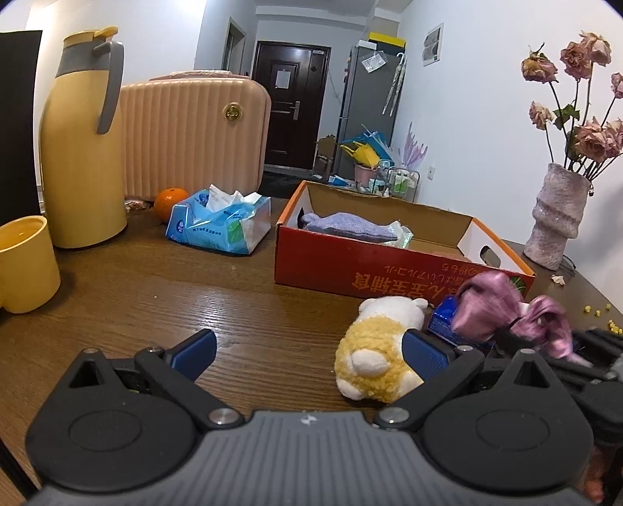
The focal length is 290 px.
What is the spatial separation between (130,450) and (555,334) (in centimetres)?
23.7

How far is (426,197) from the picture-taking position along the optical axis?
5.914 feet

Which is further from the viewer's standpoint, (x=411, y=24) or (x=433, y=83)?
(x=411, y=24)

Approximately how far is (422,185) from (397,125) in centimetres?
107.1

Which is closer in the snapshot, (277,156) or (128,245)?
(128,245)

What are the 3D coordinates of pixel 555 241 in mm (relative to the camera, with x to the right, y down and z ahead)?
(564, -43, 491)

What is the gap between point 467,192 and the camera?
1302 mm

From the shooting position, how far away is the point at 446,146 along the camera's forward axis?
1554mm

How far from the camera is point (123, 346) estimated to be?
0.667 ft

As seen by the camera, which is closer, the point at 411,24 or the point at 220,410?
the point at 220,410

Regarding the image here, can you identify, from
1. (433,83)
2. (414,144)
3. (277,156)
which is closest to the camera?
(433,83)

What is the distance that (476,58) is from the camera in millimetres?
1116

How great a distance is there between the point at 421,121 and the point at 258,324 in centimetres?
224.1

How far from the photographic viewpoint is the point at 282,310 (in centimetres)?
28.6

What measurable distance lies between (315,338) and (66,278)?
303 millimetres

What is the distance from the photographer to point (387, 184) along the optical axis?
6.533ft

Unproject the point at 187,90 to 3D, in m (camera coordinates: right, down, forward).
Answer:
(-0.199, -0.275, 0.384)

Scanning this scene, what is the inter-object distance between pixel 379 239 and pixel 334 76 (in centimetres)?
456.4

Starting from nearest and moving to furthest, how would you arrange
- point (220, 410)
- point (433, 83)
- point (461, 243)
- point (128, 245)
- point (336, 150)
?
point (220, 410)
point (128, 245)
point (461, 243)
point (433, 83)
point (336, 150)

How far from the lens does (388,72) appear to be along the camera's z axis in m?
2.429

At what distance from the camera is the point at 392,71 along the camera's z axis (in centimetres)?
242.1

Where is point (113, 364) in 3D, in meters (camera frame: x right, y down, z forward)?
(-0.069, 0.036, 0.080)

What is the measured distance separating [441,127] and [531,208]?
105.7 centimetres
